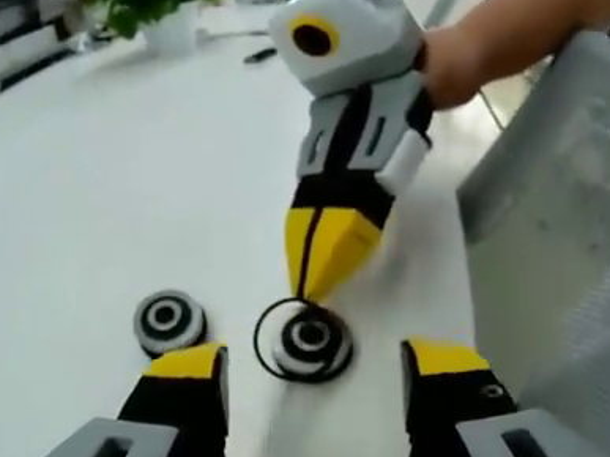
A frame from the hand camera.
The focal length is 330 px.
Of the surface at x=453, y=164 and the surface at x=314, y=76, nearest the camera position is the surface at x=314, y=76.
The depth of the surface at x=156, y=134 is 36.8 cm.
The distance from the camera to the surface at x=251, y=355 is 17.7 cm.
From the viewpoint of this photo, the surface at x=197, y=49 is 70.2 cm away.
